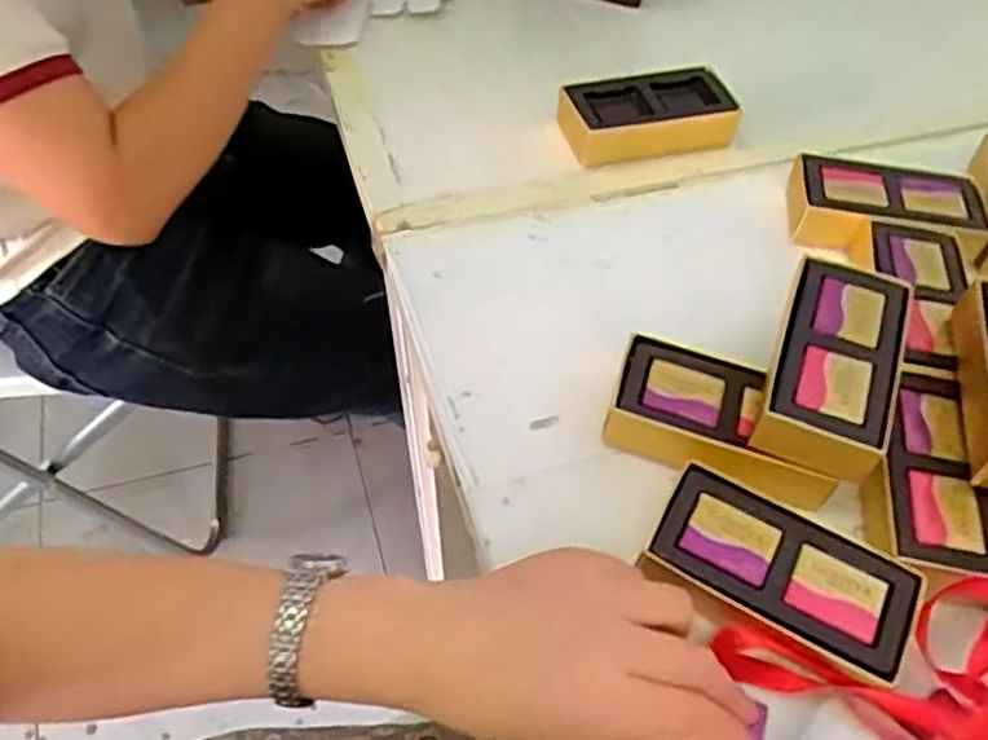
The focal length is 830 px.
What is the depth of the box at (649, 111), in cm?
57.8
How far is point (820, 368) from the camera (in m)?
0.40
